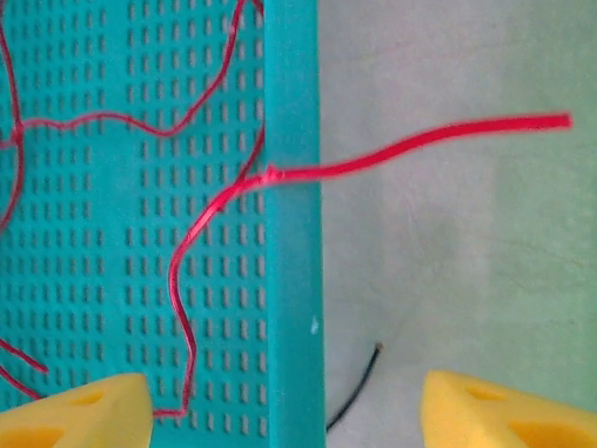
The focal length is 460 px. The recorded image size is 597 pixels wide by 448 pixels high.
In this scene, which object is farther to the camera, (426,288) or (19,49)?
(19,49)

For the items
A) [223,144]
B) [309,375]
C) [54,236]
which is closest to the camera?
[309,375]

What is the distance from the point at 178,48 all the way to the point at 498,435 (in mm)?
223

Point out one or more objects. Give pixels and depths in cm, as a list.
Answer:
- teal basket (293,292): 10.9 cm

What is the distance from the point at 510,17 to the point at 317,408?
18.2 centimetres

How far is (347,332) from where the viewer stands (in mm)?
211

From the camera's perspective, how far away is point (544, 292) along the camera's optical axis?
0.192m

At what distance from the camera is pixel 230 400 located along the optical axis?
0.219 metres

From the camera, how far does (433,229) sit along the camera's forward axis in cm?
20.4

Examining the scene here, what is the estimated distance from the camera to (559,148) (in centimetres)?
19.3

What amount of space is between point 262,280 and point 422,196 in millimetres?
81

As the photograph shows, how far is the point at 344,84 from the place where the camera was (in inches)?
8.50

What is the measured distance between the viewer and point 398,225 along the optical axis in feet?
0.680

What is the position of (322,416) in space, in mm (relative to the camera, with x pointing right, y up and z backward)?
(6, -46, -110)

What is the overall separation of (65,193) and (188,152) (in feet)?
0.253

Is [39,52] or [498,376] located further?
[39,52]

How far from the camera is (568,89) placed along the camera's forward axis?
0.633 feet

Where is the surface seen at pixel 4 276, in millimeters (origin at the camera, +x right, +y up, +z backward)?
(-169, -30, -256)
